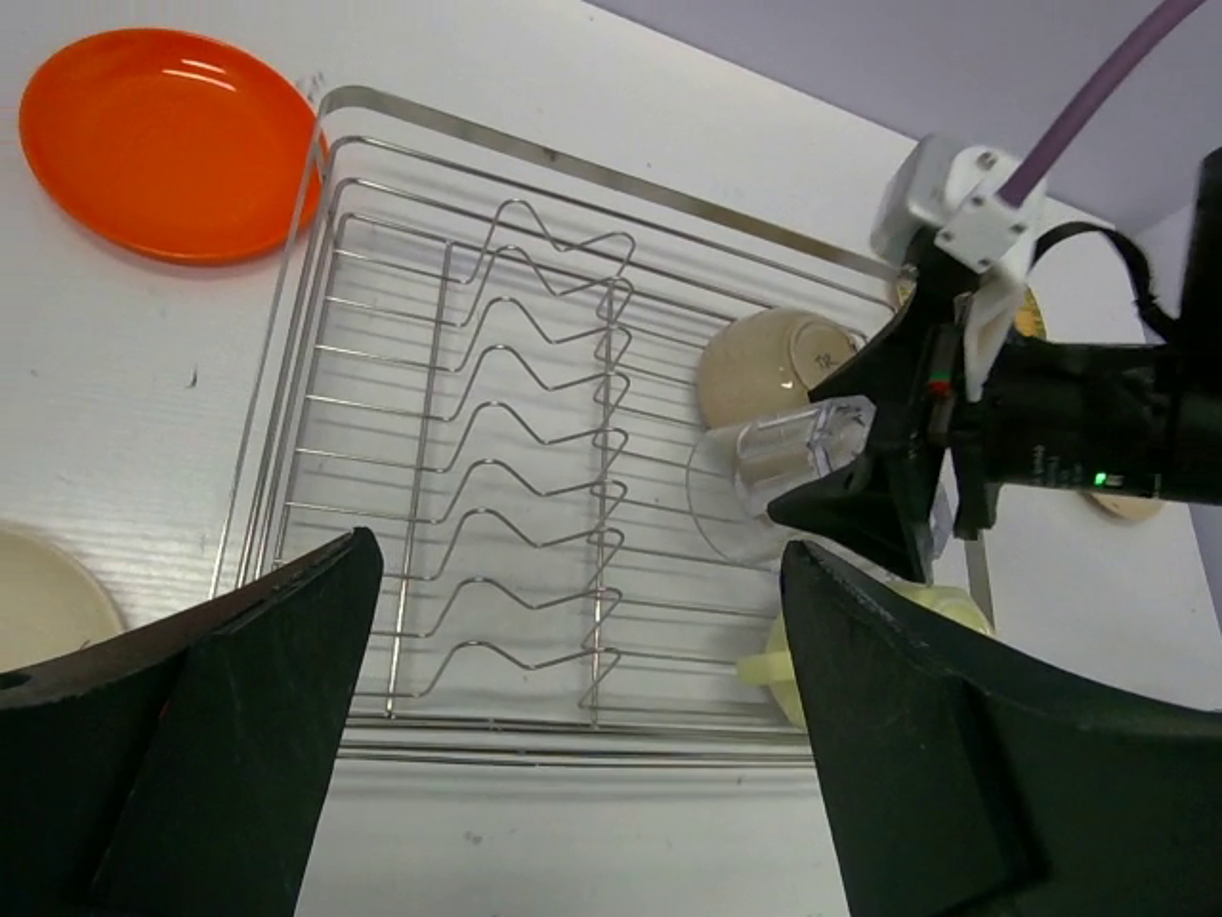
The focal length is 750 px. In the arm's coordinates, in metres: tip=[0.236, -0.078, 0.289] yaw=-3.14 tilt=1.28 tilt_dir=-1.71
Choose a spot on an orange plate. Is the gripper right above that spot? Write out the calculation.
Orange plate: pixel (167, 138)
Going straight down, the gripper lands at: (369, 671)
Offset right in the image ≈ -0.151 m
Offset up in the image ≈ 0.286 m
Image right, in the arm's axes = (cos(yaw), sin(yaw)) = (cos(-3.14), sin(-3.14)) = (-1.000, -0.002)
Image up, in the arm's axes = (-sin(yaw), cos(yaw)) = (0.002, -1.000)
Move = offset right × image right + offset up × image up = -0.151 × (-1.000, -0.002) + 0.286 × (0.002, -1.000) = (0.152, -0.286) m
Goal = tip + move = (0.236, -0.078) + (0.152, -0.286) = (0.388, -0.364) m
Length of the move = √(0.152² + (-0.286)²) = 0.324 m
Lined up (within 0.02 m)? 0.324 ≥ 0.02, so no
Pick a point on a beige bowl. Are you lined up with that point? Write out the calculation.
Beige bowl: pixel (760, 363)
Going straight down, the gripper lands at: (369, 671)
Offset right in the image ≈ 0.202 m
Offset up in the image ≈ 0.190 m
Image right, in the arm's axes = (cos(yaw), sin(yaw)) = (cos(-3.14), sin(-3.14)) = (-1.000, -0.002)
Image up, in the arm's axes = (-sin(yaw), cos(yaw)) = (0.002, -1.000)
Move = offset right × image right + offset up × image up = 0.202 × (-1.000, -0.002) + 0.190 × (0.002, -1.000) = (-0.202, -0.190) m
Goal = tip + move = (0.236, -0.078) + (-0.202, -0.190) = (0.034, -0.268) m
Length of the move = √((-0.202)² + (-0.190)²) = 0.277 m
Lined up (within 0.02 m)? 0.277 ≥ 0.02, so no
